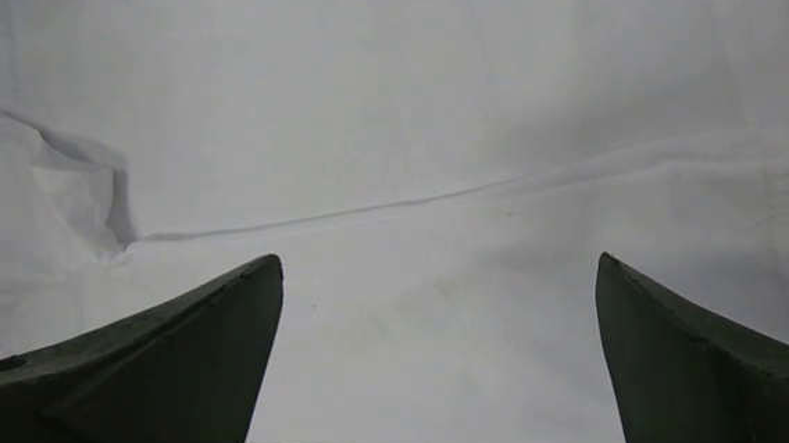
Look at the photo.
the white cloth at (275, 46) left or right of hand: left
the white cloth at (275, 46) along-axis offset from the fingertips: 14 cm
